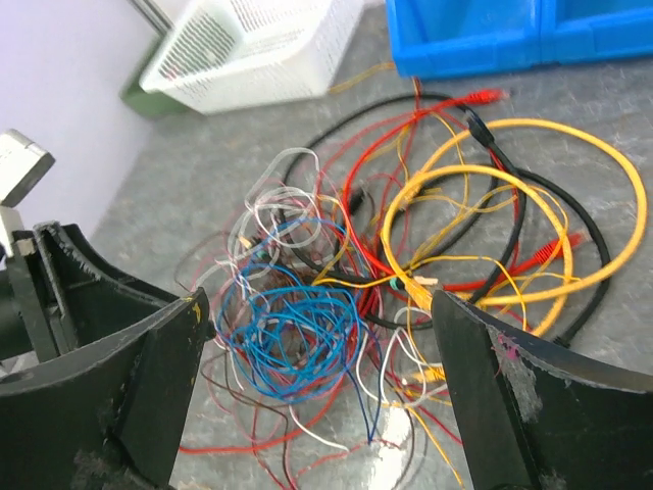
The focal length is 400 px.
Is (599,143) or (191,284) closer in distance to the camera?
(599,143)

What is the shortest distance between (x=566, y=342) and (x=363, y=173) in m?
0.27

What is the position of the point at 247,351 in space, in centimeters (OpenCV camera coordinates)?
(-8.0, 10.9, 41.1)

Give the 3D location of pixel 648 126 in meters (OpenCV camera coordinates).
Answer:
(0.277, -0.103, 0.337)

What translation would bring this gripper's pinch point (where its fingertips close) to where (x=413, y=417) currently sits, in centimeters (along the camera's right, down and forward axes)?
(7.4, 11.7, 17.0)

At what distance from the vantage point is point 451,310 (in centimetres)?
12.9

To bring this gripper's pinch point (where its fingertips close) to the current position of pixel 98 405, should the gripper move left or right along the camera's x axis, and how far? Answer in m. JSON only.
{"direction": "left", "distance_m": 0.042}

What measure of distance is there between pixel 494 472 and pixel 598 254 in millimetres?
278

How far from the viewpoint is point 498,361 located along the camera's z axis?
9.5cm

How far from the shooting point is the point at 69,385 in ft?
0.23

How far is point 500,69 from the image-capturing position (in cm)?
42.0

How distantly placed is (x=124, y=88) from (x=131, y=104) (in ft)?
0.15

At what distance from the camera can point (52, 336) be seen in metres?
0.21

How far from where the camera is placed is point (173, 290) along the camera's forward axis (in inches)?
20.97

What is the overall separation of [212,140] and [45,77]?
33.4cm

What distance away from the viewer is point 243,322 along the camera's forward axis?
0.45 meters

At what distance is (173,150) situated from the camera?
2.330 feet

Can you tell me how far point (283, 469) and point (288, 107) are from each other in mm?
478

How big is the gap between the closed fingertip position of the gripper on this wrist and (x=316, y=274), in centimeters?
26.5

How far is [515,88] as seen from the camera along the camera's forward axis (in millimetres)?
420

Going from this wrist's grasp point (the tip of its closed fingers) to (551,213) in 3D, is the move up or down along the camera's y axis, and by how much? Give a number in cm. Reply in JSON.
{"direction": "up", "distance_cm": 4.7}

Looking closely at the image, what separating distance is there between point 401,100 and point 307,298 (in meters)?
0.28

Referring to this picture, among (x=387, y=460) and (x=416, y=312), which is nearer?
(x=387, y=460)

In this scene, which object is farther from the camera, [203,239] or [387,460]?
[203,239]

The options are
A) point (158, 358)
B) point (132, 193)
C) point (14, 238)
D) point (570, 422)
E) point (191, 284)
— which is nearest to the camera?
point (570, 422)

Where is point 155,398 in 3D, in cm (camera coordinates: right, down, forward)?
(-4.4, 4.0, 10.3)

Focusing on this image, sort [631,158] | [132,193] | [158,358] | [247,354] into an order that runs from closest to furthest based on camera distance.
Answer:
[158,358], [631,158], [247,354], [132,193]
